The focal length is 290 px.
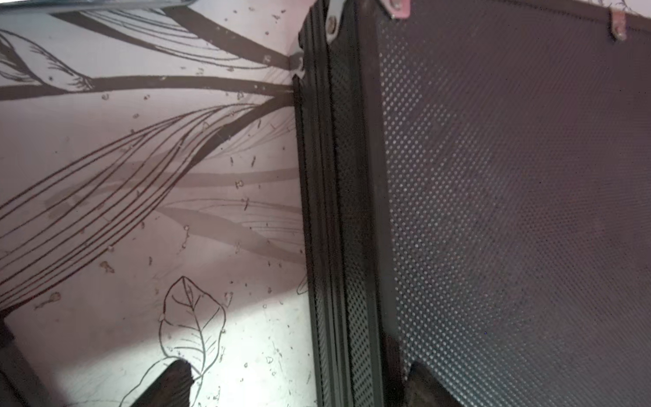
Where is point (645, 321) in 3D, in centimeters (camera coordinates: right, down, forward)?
(15.7, 5.5, 16.0)

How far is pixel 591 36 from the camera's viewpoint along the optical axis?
15.2cm

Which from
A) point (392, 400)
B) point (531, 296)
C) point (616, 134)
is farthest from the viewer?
point (616, 134)

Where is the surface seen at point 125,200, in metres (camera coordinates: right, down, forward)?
(-0.085, -0.001, 0.117)

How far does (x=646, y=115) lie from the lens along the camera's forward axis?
169mm

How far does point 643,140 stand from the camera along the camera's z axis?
0.549 feet

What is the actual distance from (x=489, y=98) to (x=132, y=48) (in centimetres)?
14.9

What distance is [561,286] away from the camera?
0.14 metres

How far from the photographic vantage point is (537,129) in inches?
5.28

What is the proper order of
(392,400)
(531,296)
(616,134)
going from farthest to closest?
(616,134)
(531,296)
(392,400)

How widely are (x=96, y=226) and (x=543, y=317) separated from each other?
0.614ft

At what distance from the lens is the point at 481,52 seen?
4.79 inches

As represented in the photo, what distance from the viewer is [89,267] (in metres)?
0.11

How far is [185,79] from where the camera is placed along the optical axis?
13.0 cm

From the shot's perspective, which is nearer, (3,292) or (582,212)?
(3,292)

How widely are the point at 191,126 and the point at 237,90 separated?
0.090ft

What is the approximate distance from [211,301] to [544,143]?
0.16 metres

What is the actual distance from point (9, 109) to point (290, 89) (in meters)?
0.12

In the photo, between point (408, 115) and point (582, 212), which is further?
point (582, 212)

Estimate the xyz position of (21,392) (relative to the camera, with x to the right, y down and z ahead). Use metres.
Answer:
(-0.102, 0.060, 0.088)

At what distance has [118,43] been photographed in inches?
4.69

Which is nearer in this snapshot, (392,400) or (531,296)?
(392,400)

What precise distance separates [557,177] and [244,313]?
0.15 metres
